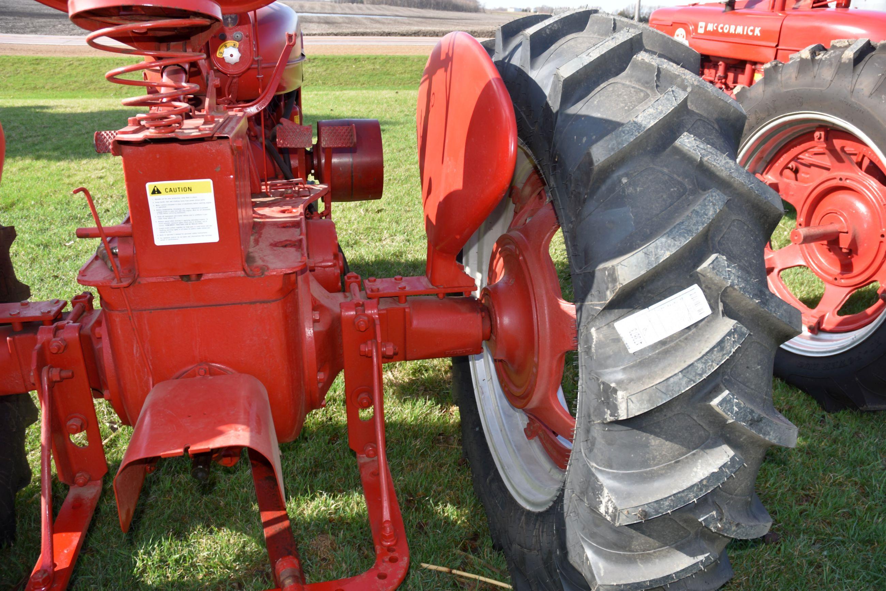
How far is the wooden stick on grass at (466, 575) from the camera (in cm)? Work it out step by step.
Endpoints: (420, 563), (511, 586)
Physical size ≈ 31.2 cm
Size in the image = √((511 − 420)² + (586 − 563)²) = 94 px
Focal length ≈ 630 px
Depth = focal length × physical size / size in the image = 630 × 31.2 / 94 = 209.1 cm
